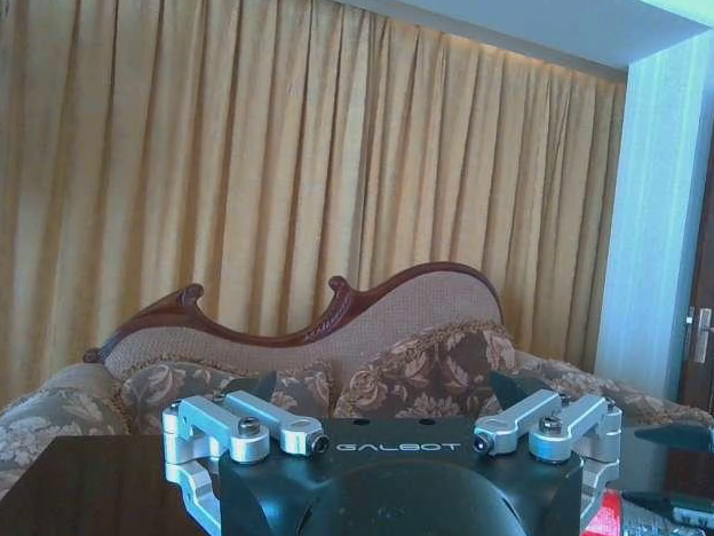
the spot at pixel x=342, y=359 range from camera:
1.76 metres
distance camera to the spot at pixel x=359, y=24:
2.31 metres
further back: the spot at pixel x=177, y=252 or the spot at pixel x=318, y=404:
The spot at pixel x=177, y=252
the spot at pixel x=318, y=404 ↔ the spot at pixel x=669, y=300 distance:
1.68 metres
